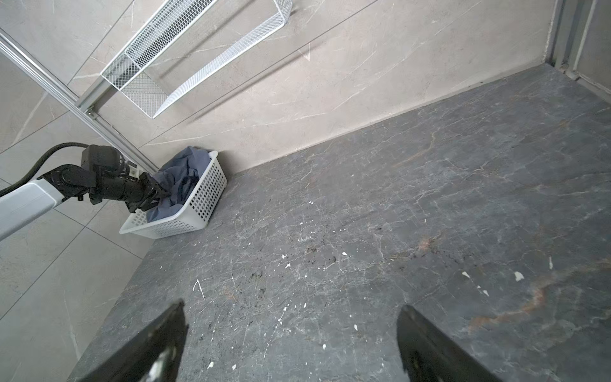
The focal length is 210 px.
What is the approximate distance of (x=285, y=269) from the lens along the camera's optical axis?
40.2 centimetres

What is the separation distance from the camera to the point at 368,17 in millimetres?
433

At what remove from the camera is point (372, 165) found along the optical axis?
462 mm

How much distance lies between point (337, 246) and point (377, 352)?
0.497 ft

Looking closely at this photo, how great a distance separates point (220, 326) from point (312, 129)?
1.656 feet

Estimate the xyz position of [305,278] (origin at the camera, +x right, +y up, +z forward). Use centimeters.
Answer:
(2.0, -14.2, 37.0)

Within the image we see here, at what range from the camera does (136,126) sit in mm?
750

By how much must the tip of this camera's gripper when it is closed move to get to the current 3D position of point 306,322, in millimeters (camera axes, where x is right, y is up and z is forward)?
(22, -135, 227)

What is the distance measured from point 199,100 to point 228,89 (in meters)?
0.106

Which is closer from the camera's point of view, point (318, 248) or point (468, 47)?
point (318, 248)

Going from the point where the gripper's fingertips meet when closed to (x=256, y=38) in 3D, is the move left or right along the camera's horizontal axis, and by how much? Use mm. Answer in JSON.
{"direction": "left", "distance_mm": 69}

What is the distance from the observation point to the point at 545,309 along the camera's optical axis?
21.6cm

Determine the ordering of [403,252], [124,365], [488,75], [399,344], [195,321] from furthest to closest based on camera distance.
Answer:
[488,75]
[195,321]
[403,252]
[399,344]
[124,365]

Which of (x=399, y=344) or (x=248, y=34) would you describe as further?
(x=248, y=34)

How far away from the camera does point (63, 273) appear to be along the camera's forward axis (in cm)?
61.1

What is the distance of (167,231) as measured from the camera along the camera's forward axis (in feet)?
2.170

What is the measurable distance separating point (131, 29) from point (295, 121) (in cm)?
46.0

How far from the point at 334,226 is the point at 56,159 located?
2.815 ft

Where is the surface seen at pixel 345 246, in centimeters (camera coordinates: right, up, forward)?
(9.0, -9.0, 37.0)

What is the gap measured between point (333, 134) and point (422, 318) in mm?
593

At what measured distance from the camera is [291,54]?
50.3 cm

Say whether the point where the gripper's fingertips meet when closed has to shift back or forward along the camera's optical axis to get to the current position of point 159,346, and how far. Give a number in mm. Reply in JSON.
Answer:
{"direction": "back", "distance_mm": 20}

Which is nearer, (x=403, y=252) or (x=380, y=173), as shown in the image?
(x=403, y=252)

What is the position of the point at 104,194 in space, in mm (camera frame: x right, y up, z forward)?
(-441, -7, 499)

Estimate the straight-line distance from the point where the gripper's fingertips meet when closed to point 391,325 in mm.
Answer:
241

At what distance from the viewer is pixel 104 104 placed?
0.708m

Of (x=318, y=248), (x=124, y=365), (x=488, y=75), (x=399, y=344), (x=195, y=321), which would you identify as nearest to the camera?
(x=124, y=365)
